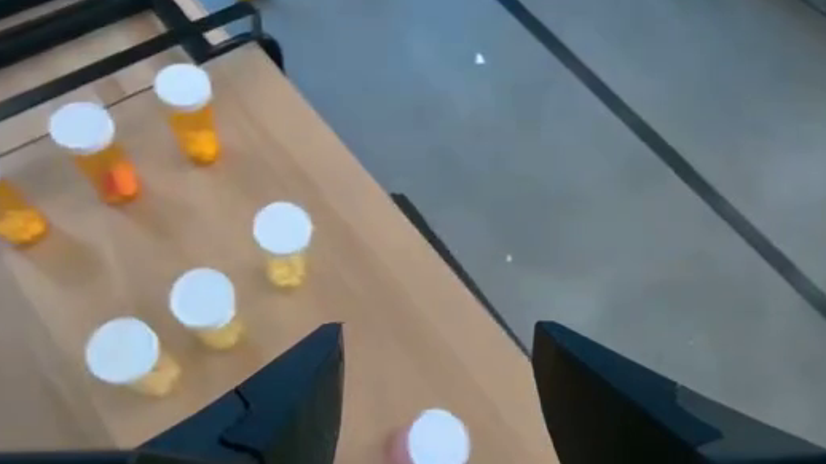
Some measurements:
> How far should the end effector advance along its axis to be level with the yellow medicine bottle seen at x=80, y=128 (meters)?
0.151 meters
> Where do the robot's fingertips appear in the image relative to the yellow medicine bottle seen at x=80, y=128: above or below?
below
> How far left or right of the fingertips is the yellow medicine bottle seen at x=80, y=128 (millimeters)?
left 161 millimeters
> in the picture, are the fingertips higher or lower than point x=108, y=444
higher
